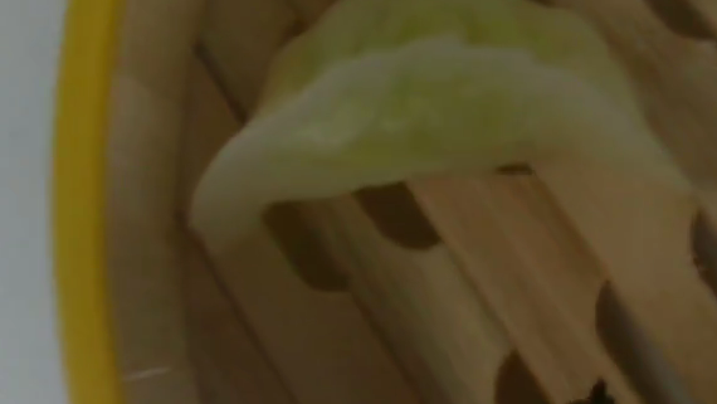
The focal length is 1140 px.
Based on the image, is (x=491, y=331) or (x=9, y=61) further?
(x=9, y=61)

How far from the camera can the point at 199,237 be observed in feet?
0.499

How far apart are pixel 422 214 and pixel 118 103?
0.140 ft

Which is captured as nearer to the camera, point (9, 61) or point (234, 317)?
point (234, 317)

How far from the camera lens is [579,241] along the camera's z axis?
0.490 feet

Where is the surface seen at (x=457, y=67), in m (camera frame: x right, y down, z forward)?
(0.013, -0.017, 0.148)

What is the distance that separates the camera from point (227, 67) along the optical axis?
159mm

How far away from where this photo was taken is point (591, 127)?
14.9cm

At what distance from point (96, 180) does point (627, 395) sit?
0.071m

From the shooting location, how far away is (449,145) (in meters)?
0.150

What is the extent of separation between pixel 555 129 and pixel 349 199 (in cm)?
2.8

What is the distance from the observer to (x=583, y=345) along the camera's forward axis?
0.148 m

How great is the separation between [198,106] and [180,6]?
0.044 ft

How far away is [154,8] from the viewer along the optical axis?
0.144 meters

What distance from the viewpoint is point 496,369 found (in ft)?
0.490

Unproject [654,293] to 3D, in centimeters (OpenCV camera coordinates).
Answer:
(3.8, 1.2, 14.8)

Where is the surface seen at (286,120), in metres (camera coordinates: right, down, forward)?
(-0.009, -0.011, 0.149)

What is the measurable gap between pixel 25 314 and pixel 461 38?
95mm

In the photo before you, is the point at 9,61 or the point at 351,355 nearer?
the point at 351,355

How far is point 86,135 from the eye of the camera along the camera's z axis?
132mm
